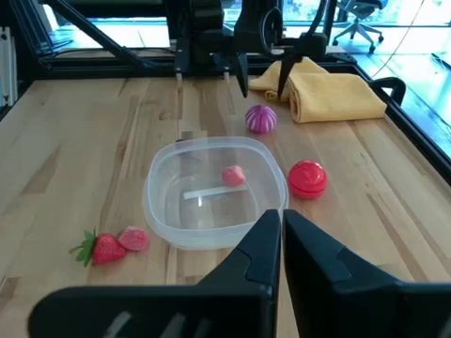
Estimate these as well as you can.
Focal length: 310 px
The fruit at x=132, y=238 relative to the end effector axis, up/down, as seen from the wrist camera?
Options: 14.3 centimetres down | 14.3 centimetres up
14.3 centimetres down
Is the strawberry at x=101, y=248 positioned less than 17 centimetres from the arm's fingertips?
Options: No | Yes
No
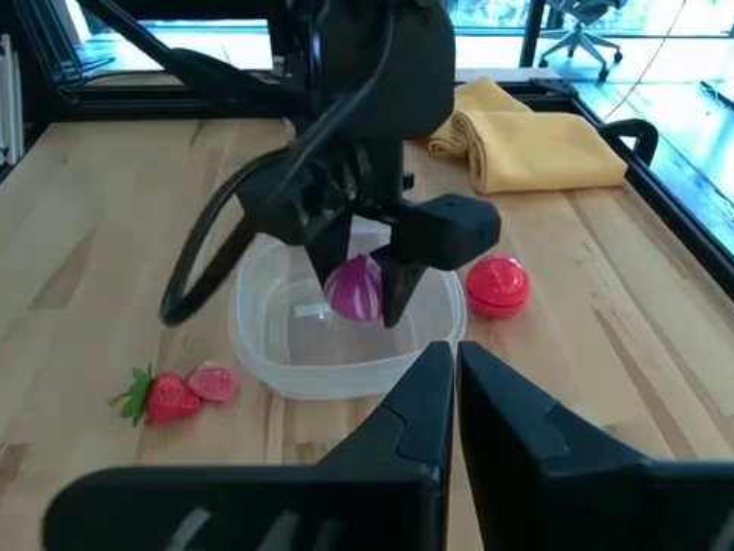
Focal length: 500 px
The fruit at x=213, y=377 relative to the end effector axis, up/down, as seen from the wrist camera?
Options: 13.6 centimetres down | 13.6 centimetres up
13.6 centimetres down
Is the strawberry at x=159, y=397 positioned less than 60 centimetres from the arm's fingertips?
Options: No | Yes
Yes
